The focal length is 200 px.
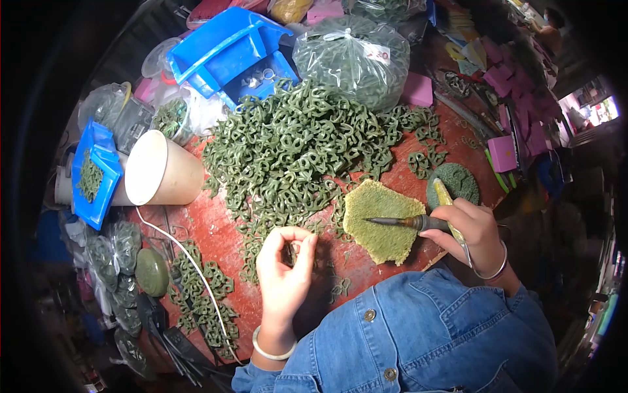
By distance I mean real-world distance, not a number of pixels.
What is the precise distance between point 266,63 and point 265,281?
1.262 feet

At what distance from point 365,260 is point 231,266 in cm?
22.6

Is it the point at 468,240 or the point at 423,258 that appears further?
the point at 423,258

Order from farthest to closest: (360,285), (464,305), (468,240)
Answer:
1. (360,285)
2. (468,240)
3. (464,305)

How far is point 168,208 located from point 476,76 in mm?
780

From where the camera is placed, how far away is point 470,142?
306 millimetres

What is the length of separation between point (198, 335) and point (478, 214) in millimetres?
545

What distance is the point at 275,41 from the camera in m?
0.230

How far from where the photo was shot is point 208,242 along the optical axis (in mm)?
314

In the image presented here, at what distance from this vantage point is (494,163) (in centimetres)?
28.2

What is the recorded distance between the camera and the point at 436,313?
0.178m

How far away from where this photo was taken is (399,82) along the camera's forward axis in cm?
24.5

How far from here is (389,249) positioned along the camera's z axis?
0.263 metres

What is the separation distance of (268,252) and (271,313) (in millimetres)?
80

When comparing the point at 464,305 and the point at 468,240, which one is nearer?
the point at 464,305

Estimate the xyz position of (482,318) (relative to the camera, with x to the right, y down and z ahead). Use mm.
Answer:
(182, 129, 148)

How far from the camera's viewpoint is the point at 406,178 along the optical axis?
12.30 inches

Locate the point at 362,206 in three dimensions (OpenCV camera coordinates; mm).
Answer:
(53, 0, 269)

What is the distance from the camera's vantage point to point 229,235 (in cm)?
31.6

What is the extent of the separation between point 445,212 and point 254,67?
1.358ft

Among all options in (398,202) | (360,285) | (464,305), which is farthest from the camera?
(360,285)

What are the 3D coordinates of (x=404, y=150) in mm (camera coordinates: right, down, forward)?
(138, -95, 315)
